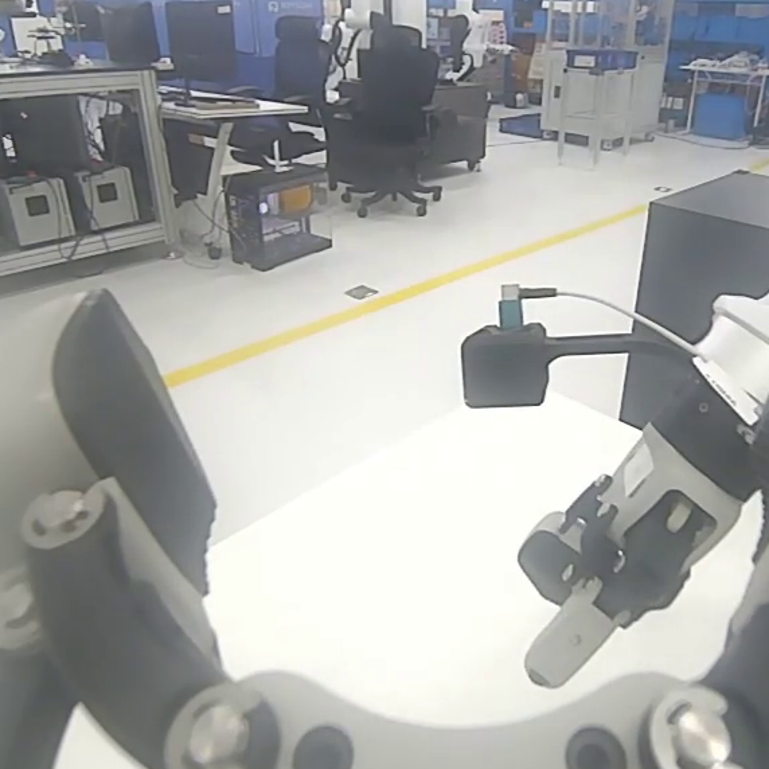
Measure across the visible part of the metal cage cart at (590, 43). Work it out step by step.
True size: about 107.7 cm
Edge pixels: (547, 38), (665, 52)
Apparent size = sqrt((665 - 547)^2 + (52 - 38)^2) = 119 px
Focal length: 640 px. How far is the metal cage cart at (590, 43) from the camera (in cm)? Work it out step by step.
Distance = focal length * true size / apparent size = 640 * 107.7 / 119 = 579.2 cm
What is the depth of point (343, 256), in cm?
341.2
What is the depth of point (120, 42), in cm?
312.4
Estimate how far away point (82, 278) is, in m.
3.04
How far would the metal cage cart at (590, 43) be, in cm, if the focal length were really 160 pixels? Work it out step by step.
Distance = focal length * true size / apparent size = 160 * 107.7 / 119 = 144.8 cm
